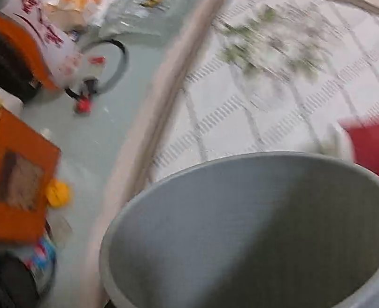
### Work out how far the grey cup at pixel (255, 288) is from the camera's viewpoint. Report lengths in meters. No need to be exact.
0.12 meters

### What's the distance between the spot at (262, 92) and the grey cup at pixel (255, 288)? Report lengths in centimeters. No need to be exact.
22 centimeters

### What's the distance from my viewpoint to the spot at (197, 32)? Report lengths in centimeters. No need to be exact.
34 centimeters

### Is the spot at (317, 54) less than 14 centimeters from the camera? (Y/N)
N

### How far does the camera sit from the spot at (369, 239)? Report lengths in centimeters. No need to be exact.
8 centimeters

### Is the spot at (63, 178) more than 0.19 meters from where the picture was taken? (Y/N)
Y

